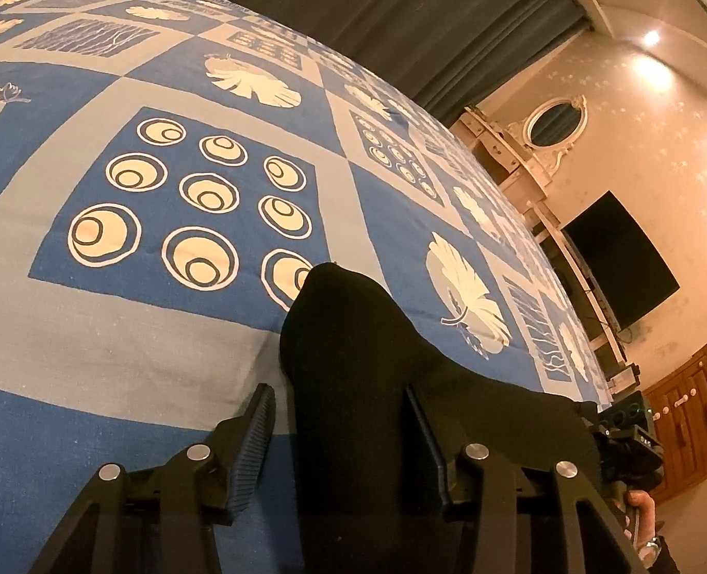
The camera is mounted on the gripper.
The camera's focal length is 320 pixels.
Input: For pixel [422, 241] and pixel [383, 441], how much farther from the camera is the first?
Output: 190 millimetres
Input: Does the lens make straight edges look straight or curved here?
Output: Curved, like a wide-angle lens
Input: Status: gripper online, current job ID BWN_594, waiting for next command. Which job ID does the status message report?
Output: BWN_594
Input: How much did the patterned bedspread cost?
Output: I can't tell the bedspread's price from a photo.
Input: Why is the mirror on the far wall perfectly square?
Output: The mirror on the far wall is actually oval, with an ornate pale frame.
